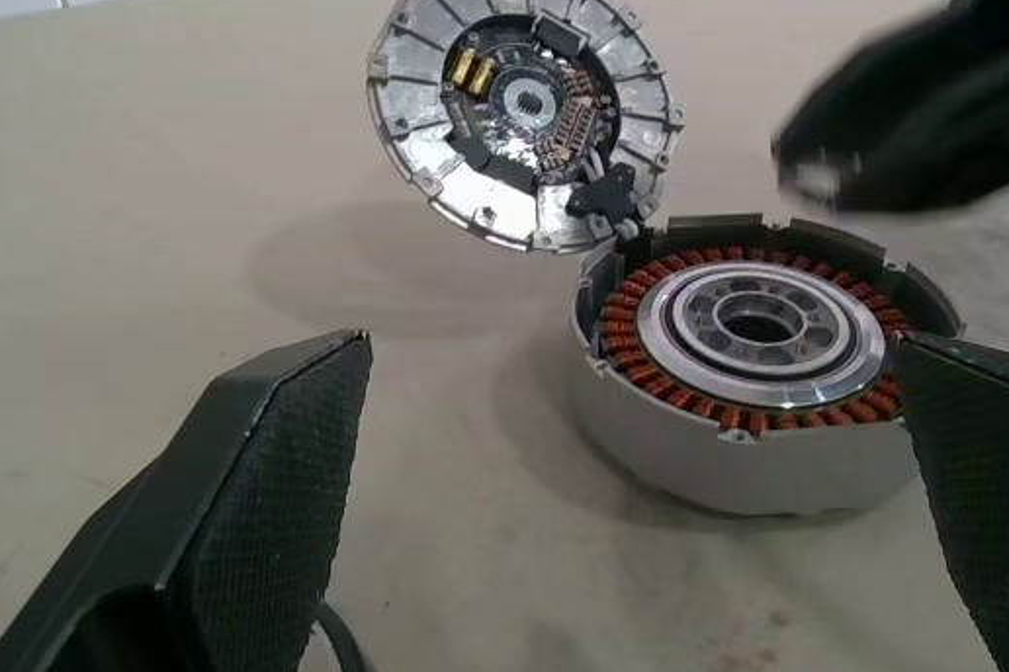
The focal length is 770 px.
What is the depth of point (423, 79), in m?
0.204
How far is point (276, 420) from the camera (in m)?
0.074
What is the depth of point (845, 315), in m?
0.193
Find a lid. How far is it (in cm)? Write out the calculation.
Pixel: (525, 108)
Edges: (386, 27), (661, 179)
Size in pixels = sqrt((661 - 386)^2 + (179 - 27)^2) = 314 px
True size: about 8.7 cm
Distance from the camera = focal length * true size / size in pixels = 770 * 8.7 / 314 = 21.3 cm
